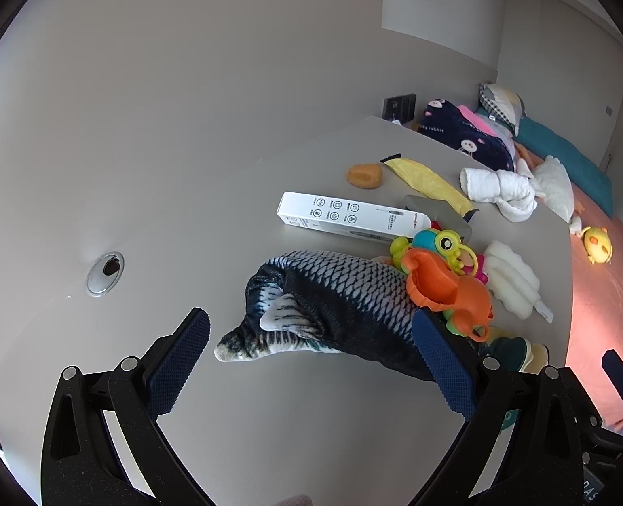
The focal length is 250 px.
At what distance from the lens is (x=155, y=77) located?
0.180 m

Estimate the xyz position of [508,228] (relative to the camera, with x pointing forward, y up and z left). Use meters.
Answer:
(0.268, 0.033, -0.276)

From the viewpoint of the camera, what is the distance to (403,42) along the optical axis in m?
0.403

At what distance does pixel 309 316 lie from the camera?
0.475 ft

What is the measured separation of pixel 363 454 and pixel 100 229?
1.152ft

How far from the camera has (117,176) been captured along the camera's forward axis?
21.3 centimetres

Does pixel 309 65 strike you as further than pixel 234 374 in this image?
Yes

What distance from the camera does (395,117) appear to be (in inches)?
22.02

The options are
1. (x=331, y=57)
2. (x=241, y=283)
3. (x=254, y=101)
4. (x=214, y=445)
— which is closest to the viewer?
(x=214, y=445)

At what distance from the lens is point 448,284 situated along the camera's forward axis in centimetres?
14.2

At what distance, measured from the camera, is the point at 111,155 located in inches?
7.65

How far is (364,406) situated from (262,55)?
398 millimetres

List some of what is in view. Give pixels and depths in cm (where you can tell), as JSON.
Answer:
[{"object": "plush fish", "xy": [332, 297], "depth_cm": 14.5}, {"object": "cable grommet", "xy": [105, 268]}]

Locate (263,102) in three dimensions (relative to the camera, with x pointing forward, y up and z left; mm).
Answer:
(301, 212, 68)

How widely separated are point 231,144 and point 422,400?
0.362m

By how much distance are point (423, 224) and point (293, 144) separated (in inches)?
10.67

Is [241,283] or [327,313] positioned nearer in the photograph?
[327,313]

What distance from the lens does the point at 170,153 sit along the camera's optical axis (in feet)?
0.826
